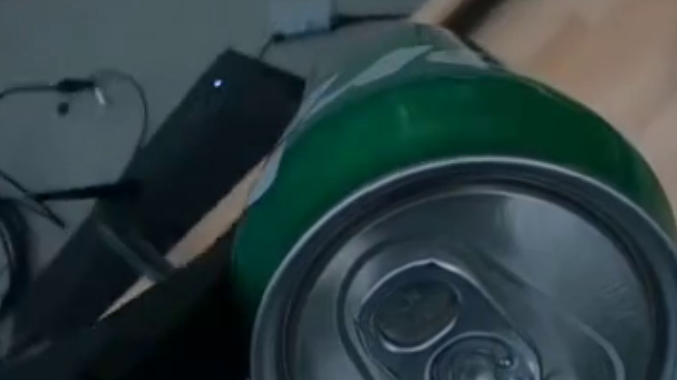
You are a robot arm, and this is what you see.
Prompt: the depth at the green soda can at pixel x=455, y=268?
Response: 0.076m

Prompt: The spot at pixel x=185, y=122 is it farther from camera than the spot at pixel x=613, y=94? (yes/no)
Response: yes

Prompt: In this image, which is closer: the spot at pixel x=6, y=217 or the spot at pixel x=651, y=341?
Response: the spot at pixel x=651, y=341

Prompt: Which one is deeper in the image, the spot at pixel x=8, y=173 or the spot at pixel x=341, y=261?
Response: the spot at pixel x=8, y=173

Prompt: I need the actual distance from the green soda can at pixel x=455, y=268 to the spot at pixel x=613, y=94, not the on-screen one.
Response: 0.392m

Prompt: How much is the distance from the spot at pixel x=341, y=261 to the spot at pixel x=185, y=122?
Response: 0.784m

Prompt: Tell me how far into the scene the spot at pixel x=27, y=84 sits, measured from the camera.
Response: 1.447m

